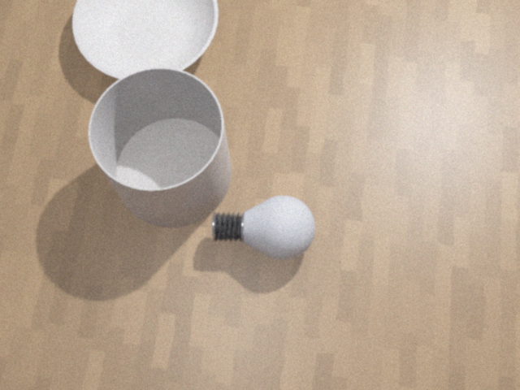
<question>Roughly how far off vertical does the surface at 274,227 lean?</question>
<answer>67 degrees</answer>
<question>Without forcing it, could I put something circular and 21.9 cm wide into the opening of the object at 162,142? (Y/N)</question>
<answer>N</answer>
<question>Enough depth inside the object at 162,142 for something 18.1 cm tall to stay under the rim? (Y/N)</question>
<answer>N</answer>
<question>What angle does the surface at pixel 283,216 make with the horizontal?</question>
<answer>4 degrees</answer>
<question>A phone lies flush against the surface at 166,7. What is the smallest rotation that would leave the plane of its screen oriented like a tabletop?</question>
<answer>0 degrees</answer>
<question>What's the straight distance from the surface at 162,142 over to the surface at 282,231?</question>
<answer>15.4 cm</answer>
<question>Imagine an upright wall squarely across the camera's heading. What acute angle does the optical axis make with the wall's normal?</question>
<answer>70 degrees</answer>
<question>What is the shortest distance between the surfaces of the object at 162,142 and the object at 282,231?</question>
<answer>1.0 cm</answer>
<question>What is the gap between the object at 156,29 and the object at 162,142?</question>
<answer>2.7 cm</answer>
